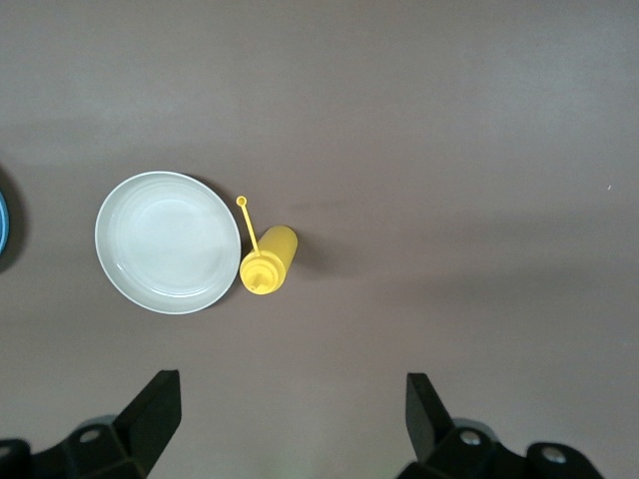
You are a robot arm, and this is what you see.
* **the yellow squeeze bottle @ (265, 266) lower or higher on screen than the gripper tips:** higher
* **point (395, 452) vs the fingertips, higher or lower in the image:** lower
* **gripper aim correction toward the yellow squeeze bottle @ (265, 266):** left: 1.7 inches, then up: 0.3 inches
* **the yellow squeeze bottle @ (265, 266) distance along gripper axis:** 8.9 inches
